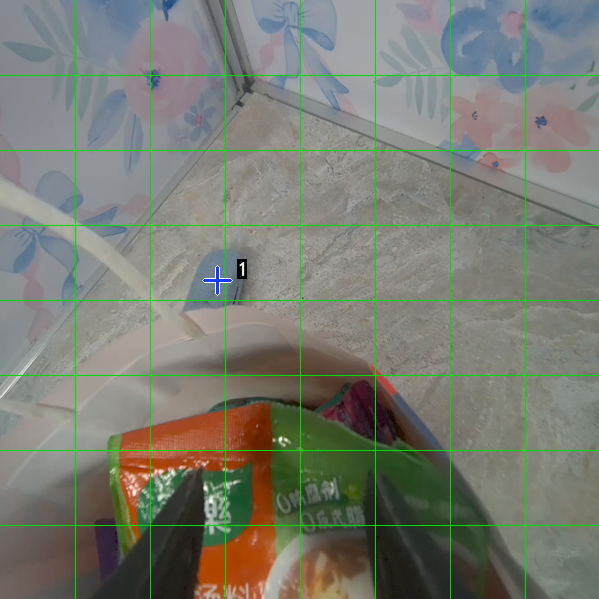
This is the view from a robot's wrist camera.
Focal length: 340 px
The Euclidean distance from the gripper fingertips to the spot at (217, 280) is 32.4 cm.
